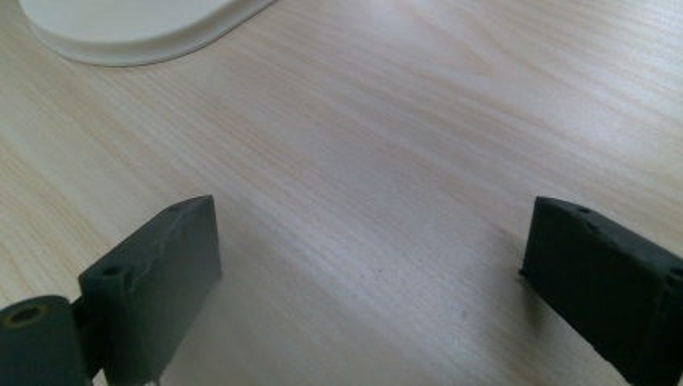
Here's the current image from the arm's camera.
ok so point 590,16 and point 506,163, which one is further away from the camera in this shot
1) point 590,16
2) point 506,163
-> 1)
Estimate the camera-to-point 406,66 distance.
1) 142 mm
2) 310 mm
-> 1)
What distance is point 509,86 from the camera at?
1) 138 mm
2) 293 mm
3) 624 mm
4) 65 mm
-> 1)
